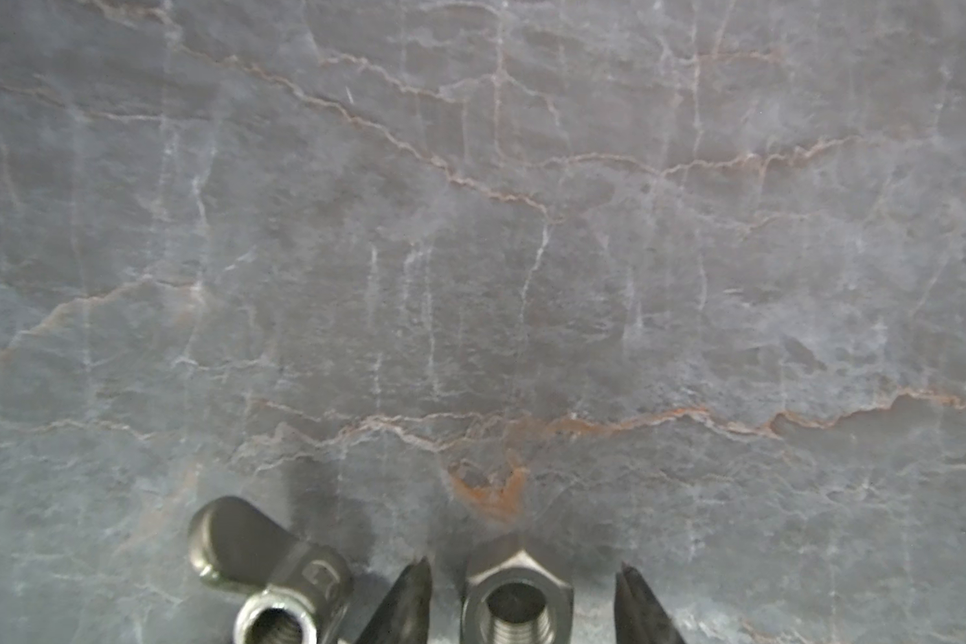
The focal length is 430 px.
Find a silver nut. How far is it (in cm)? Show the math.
Pixel: (527, 606)
Endpoints: (462, 604), (573, 609)
Size in pixels = √((573 - 462)² + (609 - 604)²) = 111 px
Real size ≈ 2.4 cm
Distance from the camera = focal length × real size / size in pixels = 430 × 2.4 / 111 = 9.3 cm
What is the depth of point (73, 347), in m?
0.099
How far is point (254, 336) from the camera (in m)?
0.100
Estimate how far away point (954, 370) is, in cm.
10.5
